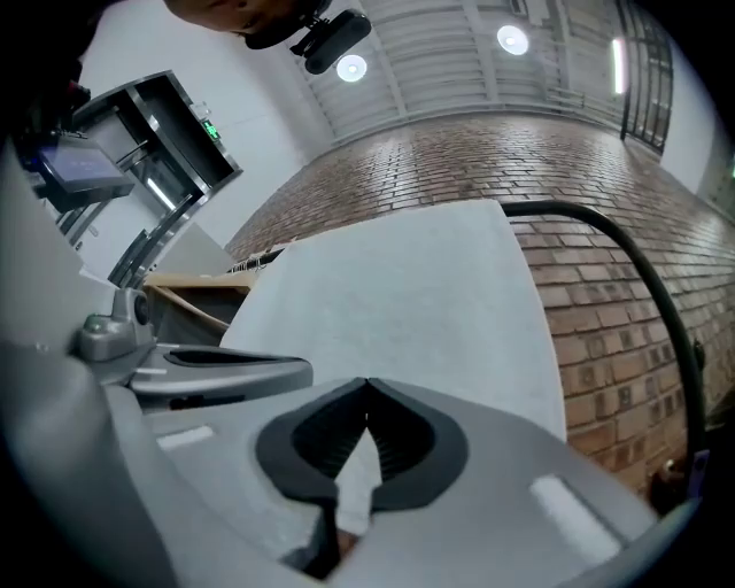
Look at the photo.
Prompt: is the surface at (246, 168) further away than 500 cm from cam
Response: nope

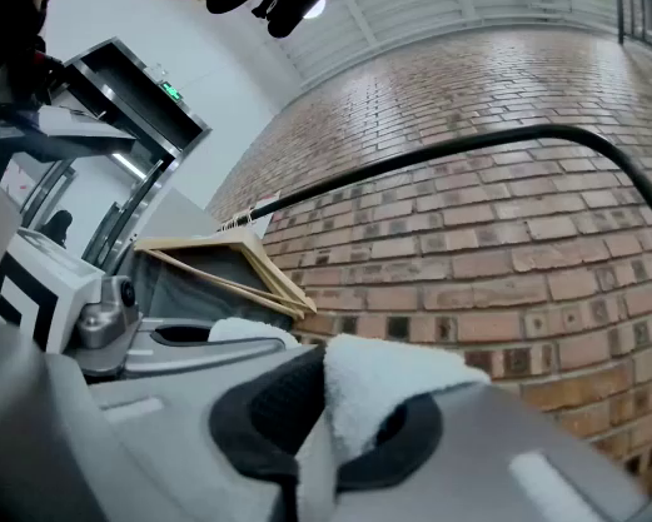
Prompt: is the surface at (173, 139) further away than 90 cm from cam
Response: yep

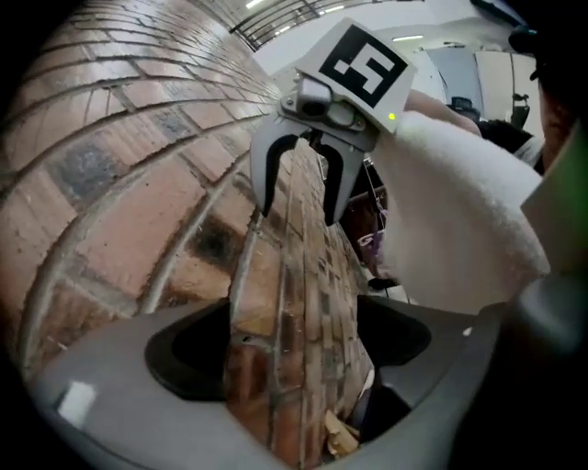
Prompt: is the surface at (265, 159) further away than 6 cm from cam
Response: yep

